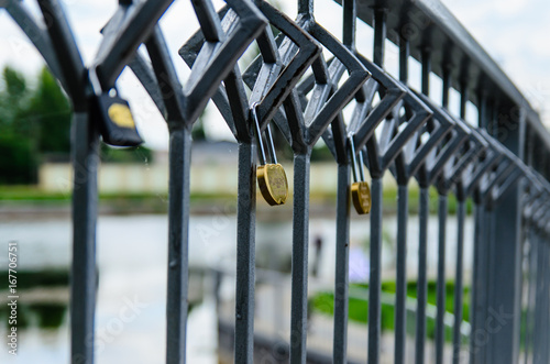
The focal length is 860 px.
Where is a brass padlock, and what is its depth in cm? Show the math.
Pixel: (270, 169)
Opposite edges: (254, 103), (277, 203)
Size in the image = √((277 - 254)² + (203 - 103)²) = 103 px
Physical size ≈ 8.9 cm
Distance = focal length × physical size / size in the image = 860 × 8.9 / 103 = 74.3 cm
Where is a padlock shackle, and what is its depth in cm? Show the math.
Pixel: (257, 134)
Opposite edges: (253, 103), (263, 164)
Size in the image = √((263 - 253)² + (164 - 103)²) = 62 px
Physical size ≈ 5.4 cm
Distance = focal length × physical size / size in the image = 860 × 5.4 / 62 = 74.9 cm
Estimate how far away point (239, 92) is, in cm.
72.1
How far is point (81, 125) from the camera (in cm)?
61.6
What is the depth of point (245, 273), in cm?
73.7
